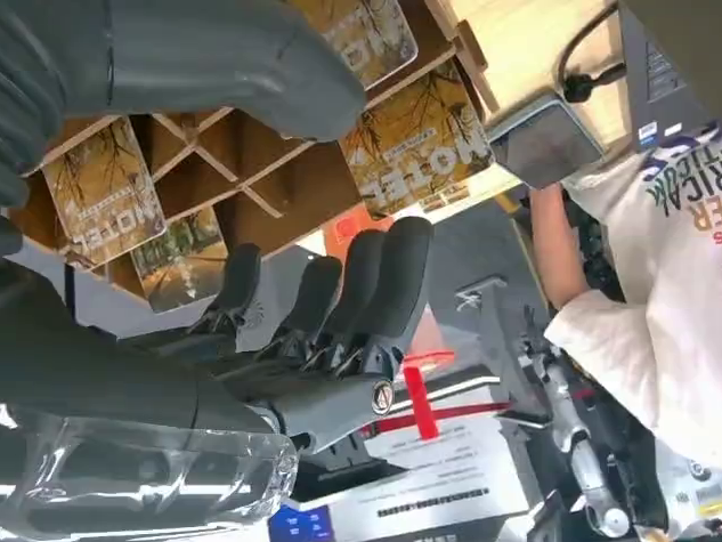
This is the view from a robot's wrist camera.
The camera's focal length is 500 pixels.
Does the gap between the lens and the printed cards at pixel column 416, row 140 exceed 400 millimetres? nope
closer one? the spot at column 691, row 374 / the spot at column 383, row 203 The spot at column 383, row 203 is in front.
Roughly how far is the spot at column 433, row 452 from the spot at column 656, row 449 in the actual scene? They're about 3819 millimetres apart.
